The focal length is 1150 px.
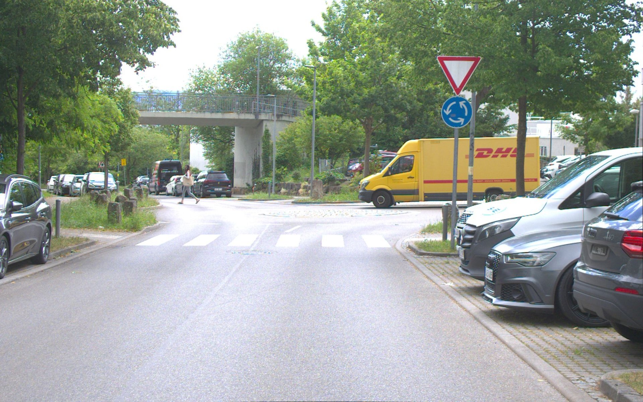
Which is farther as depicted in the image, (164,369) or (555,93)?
(555,93)

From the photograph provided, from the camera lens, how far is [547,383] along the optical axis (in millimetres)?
8555

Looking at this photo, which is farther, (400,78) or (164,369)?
(400,78)

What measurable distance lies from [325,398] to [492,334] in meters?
3.45

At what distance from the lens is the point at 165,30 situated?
21.0m

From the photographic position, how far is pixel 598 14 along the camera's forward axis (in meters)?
20.6

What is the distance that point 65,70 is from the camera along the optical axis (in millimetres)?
21333

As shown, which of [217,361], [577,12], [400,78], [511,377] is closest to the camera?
[511,377]

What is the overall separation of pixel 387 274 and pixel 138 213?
14.5 meters

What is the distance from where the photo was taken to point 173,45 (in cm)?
2113

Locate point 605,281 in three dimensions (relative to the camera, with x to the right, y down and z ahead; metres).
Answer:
(2.32, 0.68, 9.30)

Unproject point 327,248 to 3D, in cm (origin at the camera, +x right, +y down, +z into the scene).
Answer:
(17, 107, 2416)

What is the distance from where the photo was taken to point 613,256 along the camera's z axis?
30.4 feet

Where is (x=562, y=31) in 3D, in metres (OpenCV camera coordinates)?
(4.54, -3.07, 21.43)

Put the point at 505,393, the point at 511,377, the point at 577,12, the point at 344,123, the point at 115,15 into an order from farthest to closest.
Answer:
the point at 344,123, the point at 577,12, the point at 115,15, the point at 511,377, the point at 505,393

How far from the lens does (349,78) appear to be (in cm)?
5360

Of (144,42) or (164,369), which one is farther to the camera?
(144,42)

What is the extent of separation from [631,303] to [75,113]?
17.2m

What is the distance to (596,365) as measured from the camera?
30.3ft

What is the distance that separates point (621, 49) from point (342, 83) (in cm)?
3517

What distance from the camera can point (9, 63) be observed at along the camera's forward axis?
2016 centimetres

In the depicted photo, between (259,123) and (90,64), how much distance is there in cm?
5738

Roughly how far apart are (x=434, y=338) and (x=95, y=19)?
11.0 metres
